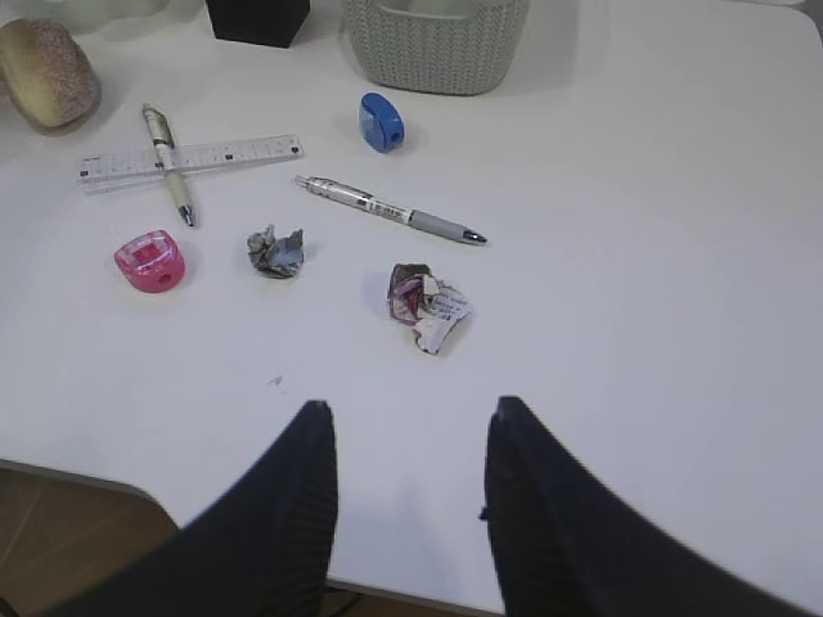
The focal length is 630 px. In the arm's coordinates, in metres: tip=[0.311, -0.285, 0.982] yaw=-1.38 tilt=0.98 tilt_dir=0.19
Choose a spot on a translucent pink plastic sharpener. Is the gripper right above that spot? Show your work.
Translucent pink plastic sharpener: at (152, 264)
Spot straight below the gripper: (401, 573)
Gap right in the picture ≈ -0.156 m
Gap up in the picture ≈ 0.183 m
Picture right, in the arm's axes = (cos(yaw), sin(yaw)) = (cos(-1.38), sin(-1.38)) = (0.190, -0.982)
Picture up, in the arm's axes = (-sin(yaw), cos(yaw)) = (0.982, 0.190)
Move = gap right × picture right + gap up × picture up = -0.156 × (0.190, -0.982) + 0.183 × (0.982, 0.190) = (0.150, 0.188) m
Target = tip + move = (0.311, -0.285) + (0.150, 0.188) = (0.461, -0.097) m
Distance to move = √(0.150² + 0.188²) = 0.241 m
Lined up (within 0.02 m)? 0.241 ≥ 0.02, so no
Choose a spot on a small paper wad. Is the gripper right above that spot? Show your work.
Small paper wad: at (425, 302)
Spot straight below the gripper: (401, 573)
Gap right in the picture ≈ 0.016 m
Gap up in the picture ≈ 0.152 m
Picture right, in the arm's axes = (cos(yaw), sin(yaw)) = (cos(-1.38), sin(-1.38)) = (0.190, -0.982)
Picture up, in the arm's axes = (-sin(yaw), cos(yaw)) = (0.982, 0.190)
Move = gap right × picture right + gap up × picture up = 0.016 × (0.190, -0.982) + 0.152 × (0.982, 0.190) = (0.152, 0.013) m
Target = tip + move = (0.311, -0.285) + (0.152, 0.013) = (0.463, -0.272) m
Distance to move = √(0.152² + 0.013²) = 0.153 m
Lined up (within 0.02 m)? 0.153 ≥ 0.02, so no
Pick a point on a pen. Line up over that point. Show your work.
Pen: at (329, 189)
Spot straight below the gripper: (401, 573)
Gap right in the picture ≈ -0.050 m
Gap up in the picture ≈ 0.258 m
Picture right, in the arm's axes = (cos(yaw), sin(yaw)) = (cos(-1.38), sin(-1.38)) = (0.190, -0.982)
Picture up, in the arm's axes = (-sin(yaw), cos(yaw)) = (0.982, 0.190)
Move = gap right × picture right + gap up × picture up = -0.050 × (0.190, -0.982) + 0.258 × (0.982, 0.190) = (0.244, 0.098) m
Target = tip + move = (0.311, -0.285) + (0.244, 0.098) = (0.555, -0.187) m
Distance to move = √(0.244² + 0.098²) = 0.263 m
Already lined up (within 0.02 m)? 0.263 ≥ 0.02, so no
